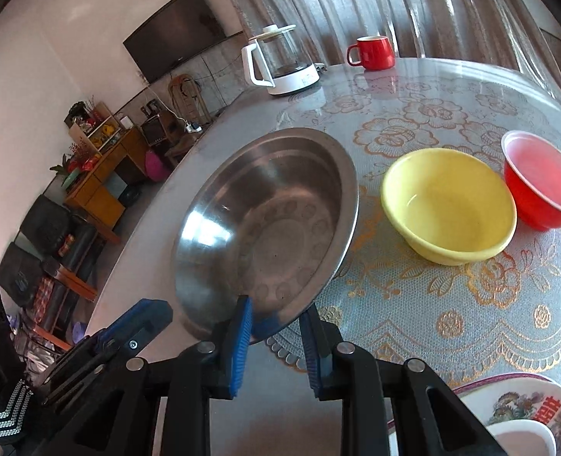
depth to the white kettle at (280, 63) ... 451 millimeters
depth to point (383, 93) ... 365 millimeters
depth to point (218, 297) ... 179 millimeters
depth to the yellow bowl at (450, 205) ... 175 millimeters
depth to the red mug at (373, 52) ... 425 millimeters
